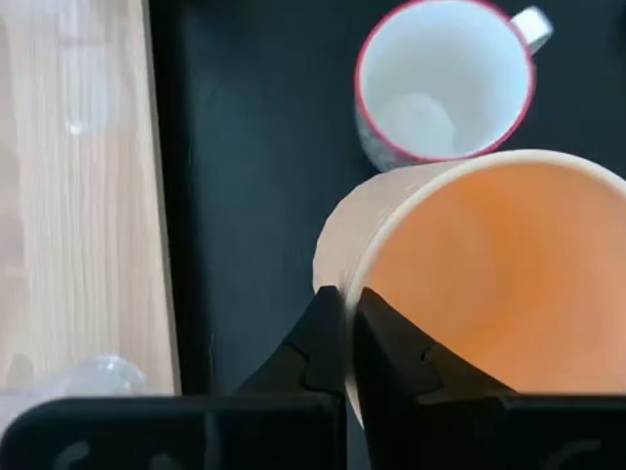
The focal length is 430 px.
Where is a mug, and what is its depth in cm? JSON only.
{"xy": [443, 76], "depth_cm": 20.6}
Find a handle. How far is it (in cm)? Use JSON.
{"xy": [535, 27], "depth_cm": 20.3}
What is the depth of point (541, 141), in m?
0.301
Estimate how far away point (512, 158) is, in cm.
9.4
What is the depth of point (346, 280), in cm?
9.9
